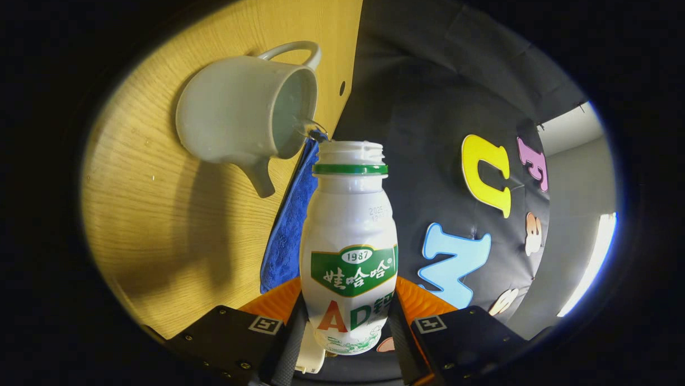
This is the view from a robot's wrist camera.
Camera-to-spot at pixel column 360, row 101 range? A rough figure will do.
Close to 0.54 meters.
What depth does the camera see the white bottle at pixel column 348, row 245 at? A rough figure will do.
Maybe 0.07 meters.
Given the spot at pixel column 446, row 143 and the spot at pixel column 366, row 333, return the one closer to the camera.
the spot at pixel column 366, row 333
